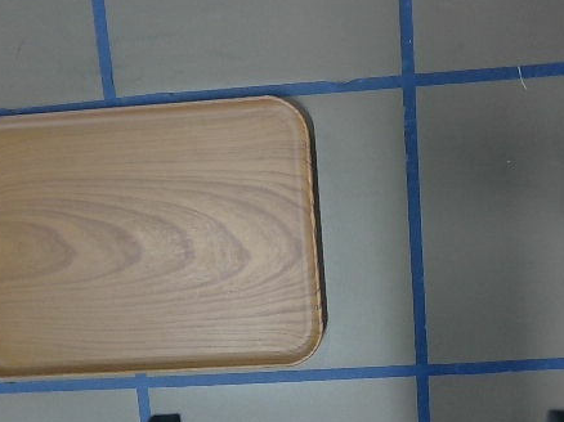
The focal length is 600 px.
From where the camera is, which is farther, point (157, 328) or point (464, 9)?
point (157, 328)

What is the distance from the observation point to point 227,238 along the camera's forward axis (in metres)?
0.502

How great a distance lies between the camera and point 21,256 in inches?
20.67

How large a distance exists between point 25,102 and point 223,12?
0.182 meters

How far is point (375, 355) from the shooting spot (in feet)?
1.649

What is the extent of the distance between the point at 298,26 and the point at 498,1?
0.517 ft

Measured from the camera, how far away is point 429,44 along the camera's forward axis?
1.521ft

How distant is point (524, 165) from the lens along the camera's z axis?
46.8 cm

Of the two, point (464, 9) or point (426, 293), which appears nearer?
point (464, 9)

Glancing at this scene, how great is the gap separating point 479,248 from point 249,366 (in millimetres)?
218

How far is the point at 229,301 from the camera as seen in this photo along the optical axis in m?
0.509

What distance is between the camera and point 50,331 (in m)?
0.532

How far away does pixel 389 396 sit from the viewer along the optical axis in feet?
1.661

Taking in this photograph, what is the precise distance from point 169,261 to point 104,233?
6.0cm

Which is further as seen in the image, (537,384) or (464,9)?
(537,384)

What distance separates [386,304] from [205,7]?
28.4 cm

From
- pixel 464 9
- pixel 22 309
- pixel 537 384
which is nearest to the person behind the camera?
pixel 464 9

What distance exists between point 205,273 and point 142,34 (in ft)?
0.666

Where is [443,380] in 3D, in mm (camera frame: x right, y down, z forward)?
(137, 144, 499)

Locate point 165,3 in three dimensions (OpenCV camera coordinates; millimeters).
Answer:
(-93, -167, 483)

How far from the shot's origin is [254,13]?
476 mm

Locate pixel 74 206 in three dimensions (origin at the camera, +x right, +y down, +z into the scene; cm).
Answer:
(-17.5, -0.4, 51.4)

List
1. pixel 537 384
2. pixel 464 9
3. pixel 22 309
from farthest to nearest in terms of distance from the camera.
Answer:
pixel 22 309
pixel 537 384
pixel 464 9
